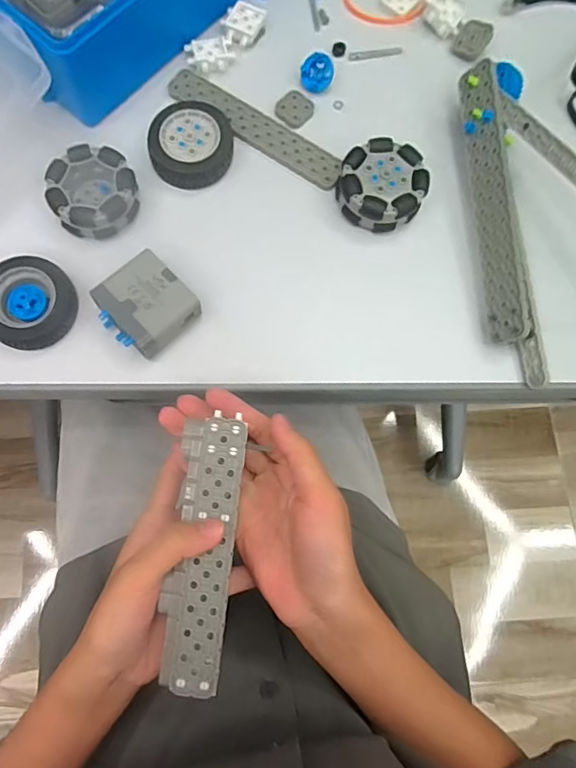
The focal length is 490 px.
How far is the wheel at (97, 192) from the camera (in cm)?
34.8
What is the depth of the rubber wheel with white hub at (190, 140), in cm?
35.8
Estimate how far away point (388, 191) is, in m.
0.340
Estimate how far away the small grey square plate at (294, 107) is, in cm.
37.3
